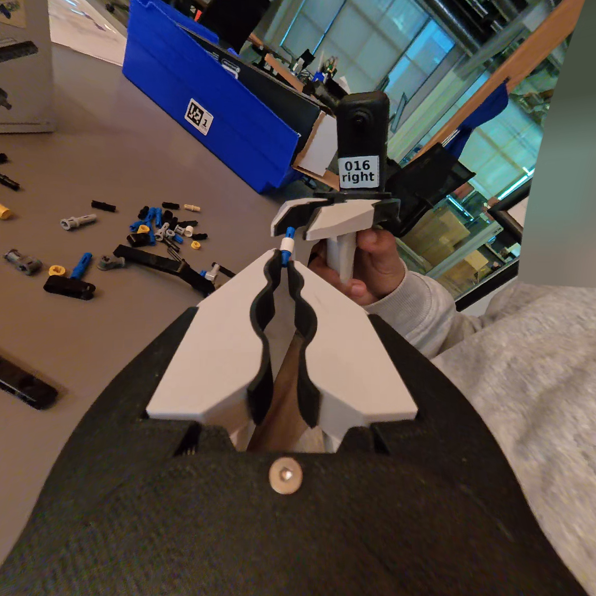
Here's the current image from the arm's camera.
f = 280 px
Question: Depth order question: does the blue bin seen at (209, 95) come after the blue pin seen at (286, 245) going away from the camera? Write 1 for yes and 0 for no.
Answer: 1

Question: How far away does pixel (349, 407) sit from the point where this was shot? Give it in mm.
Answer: 67 mm

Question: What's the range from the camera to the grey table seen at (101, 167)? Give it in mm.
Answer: 246 mm

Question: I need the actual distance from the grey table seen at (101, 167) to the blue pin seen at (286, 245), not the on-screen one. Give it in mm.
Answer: 224 mm

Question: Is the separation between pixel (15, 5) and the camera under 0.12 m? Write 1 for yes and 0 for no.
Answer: 0

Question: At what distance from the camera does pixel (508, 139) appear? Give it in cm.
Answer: 452.3 cm

